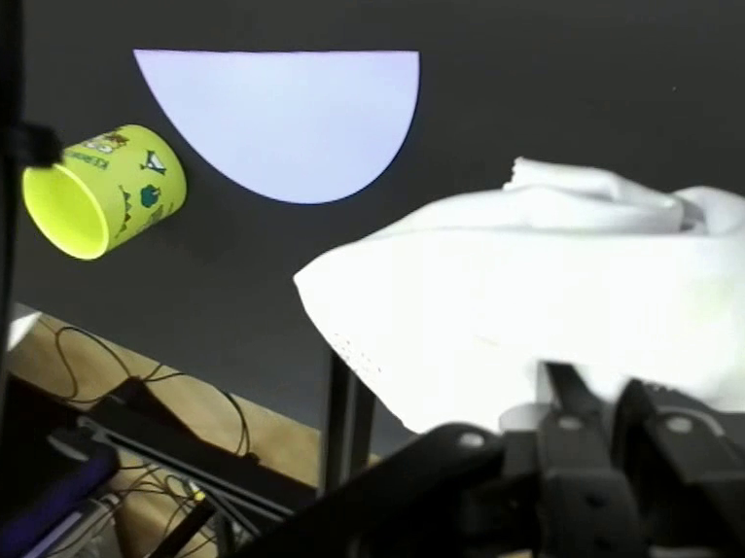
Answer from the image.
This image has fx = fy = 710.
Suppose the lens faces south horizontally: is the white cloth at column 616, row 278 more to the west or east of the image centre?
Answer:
west
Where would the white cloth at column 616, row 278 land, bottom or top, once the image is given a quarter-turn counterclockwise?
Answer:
top
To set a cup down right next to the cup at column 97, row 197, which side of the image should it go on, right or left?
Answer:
left
